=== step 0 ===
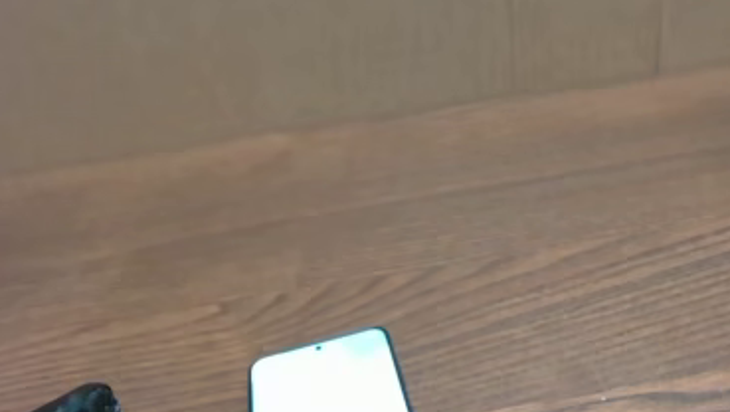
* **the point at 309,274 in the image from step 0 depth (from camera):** 16.6 inches
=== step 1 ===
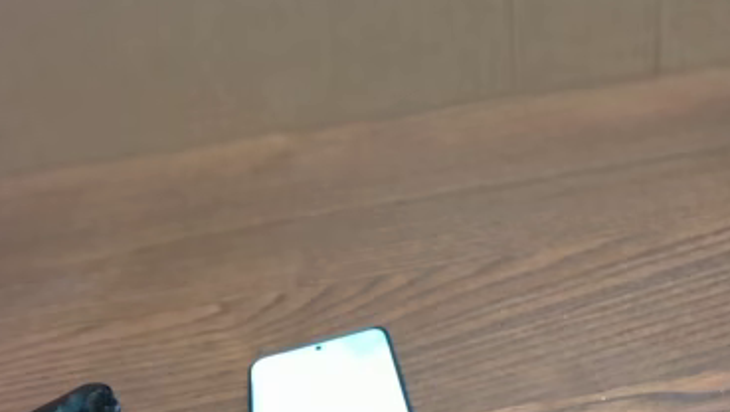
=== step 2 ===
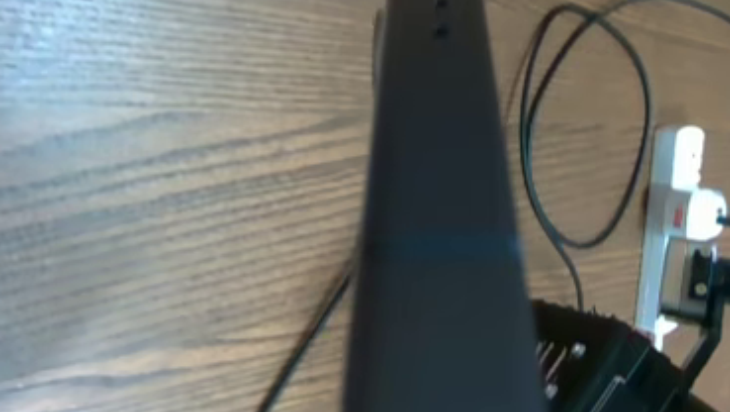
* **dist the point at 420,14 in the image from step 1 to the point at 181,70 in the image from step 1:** 8.8 inches
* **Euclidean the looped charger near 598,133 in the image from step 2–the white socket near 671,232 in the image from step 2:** 5.0 inches
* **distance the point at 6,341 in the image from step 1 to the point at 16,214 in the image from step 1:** 7.2 inches
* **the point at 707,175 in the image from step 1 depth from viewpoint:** 17.4 inches
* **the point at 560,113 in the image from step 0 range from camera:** 22.4 inches
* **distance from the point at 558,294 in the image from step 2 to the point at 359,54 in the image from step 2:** 11.2 inches
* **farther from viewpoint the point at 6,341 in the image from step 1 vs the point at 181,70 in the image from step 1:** the point at 181,70 in the image from step 1
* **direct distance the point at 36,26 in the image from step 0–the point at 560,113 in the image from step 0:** 18.2 inches
